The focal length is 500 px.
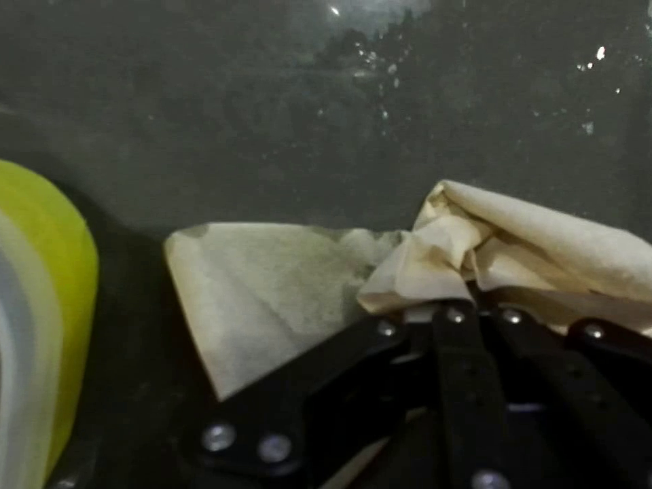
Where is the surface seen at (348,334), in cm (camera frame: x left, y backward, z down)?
(-0.5, -11.7, 2.1)

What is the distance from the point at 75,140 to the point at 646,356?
159 mm

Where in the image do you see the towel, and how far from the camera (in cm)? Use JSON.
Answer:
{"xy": [558, 248], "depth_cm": 14.0}

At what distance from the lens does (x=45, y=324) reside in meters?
0.101

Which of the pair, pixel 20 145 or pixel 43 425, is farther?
pixel 20 145

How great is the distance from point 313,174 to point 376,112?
0.092 ft

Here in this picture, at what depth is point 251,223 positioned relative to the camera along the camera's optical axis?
16.1cm

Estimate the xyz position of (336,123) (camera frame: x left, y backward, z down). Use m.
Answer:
(-0.003, -0.156, -0.038)

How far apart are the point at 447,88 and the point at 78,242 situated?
0.116 meters

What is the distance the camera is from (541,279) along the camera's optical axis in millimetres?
145

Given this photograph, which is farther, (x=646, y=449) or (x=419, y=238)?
(x=419, y=238)

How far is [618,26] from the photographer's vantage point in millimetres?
156

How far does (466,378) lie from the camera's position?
93mm

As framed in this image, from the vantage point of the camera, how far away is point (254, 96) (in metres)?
0.152

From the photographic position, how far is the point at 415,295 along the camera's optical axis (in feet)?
0.451

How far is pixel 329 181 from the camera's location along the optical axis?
0.527 ft

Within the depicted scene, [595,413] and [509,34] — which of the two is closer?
[595,413]

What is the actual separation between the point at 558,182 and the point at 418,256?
2.49 inches
